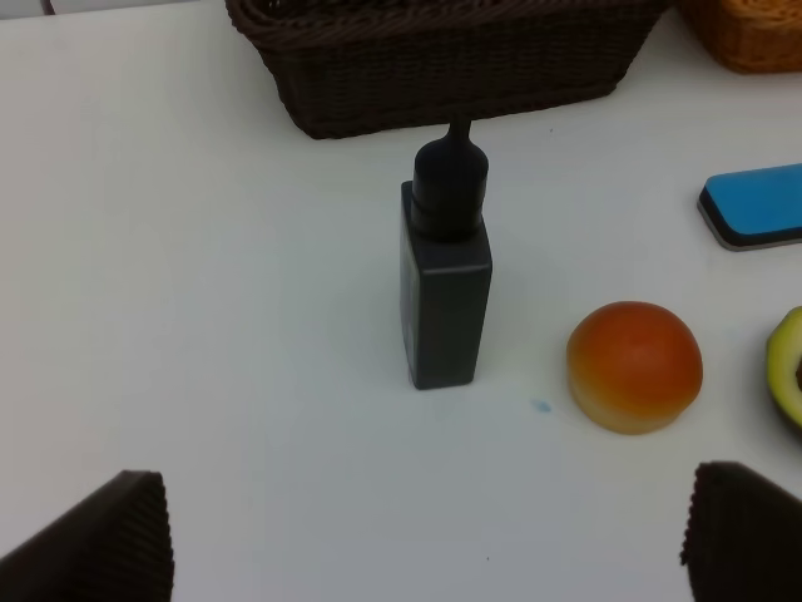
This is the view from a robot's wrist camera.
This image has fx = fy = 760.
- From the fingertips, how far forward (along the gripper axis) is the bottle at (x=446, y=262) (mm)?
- I'd say 210 millimetres.
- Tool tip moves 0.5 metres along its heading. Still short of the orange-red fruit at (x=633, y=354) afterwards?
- no
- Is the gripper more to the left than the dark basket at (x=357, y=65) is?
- no
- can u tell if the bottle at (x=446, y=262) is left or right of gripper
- Going by the photo, right.
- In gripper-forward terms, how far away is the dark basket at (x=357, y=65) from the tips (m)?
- 0.410 metres or so.
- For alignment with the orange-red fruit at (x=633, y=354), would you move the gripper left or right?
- Right, no doubt.
